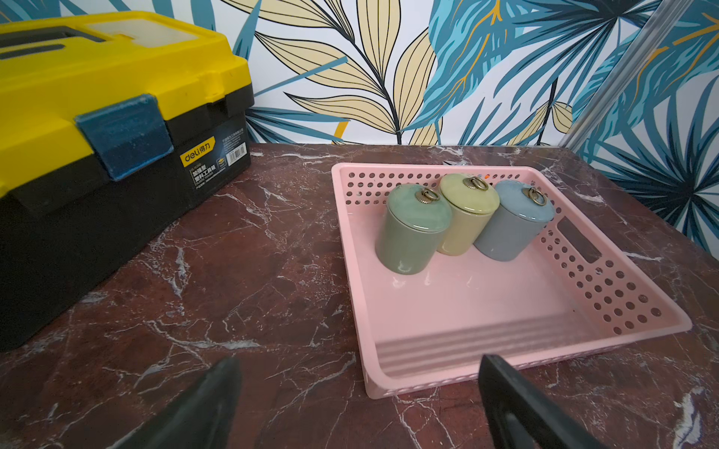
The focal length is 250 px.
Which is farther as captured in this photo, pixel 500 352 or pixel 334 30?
pixel 334 30

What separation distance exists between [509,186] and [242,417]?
0.395 m

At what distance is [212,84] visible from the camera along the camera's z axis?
30.4 centimetres

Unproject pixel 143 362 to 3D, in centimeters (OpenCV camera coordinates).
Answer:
(-20.0, 12.0, 23.2)

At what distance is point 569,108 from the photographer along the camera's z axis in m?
0.673

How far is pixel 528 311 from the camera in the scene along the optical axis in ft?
1.077

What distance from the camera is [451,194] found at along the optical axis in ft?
1.062

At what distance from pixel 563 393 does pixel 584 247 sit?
0.631ft

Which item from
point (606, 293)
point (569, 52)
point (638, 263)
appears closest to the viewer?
point (606, 293)

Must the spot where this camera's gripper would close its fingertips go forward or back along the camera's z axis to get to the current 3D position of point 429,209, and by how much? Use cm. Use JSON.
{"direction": "forward", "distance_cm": 19.4}

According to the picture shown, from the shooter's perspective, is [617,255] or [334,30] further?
[334,30]

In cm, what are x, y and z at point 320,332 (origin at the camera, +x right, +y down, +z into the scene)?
(-4.2, 11.1, 27.3)

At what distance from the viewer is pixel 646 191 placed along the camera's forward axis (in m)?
0.599

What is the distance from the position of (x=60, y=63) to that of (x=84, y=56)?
0.022m

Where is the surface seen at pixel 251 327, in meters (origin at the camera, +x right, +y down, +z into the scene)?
(-0.114, 0.103, 0.267)

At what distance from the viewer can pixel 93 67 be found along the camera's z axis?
0.204 metres

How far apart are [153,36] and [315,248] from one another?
0.968ft

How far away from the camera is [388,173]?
1.189 feet

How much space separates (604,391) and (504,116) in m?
0.570

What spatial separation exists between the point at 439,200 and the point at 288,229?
20.8cm

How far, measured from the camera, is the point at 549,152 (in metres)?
0.662

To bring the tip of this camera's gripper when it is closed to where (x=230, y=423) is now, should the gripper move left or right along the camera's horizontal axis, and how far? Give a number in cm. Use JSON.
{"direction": "left", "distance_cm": 4.5}

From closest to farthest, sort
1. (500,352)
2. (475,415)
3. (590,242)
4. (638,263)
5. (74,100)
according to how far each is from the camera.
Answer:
1. (74,100)
2. (475,415)
3. (500,352)
4. (590,242)
5. (638,263)

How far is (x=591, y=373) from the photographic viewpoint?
28.9 cm

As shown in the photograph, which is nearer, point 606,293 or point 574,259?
point 606,293

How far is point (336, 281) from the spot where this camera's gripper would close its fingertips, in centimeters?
22.5

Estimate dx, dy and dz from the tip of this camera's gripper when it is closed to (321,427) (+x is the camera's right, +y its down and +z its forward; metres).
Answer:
(-0.033, 0.117, 0.125)
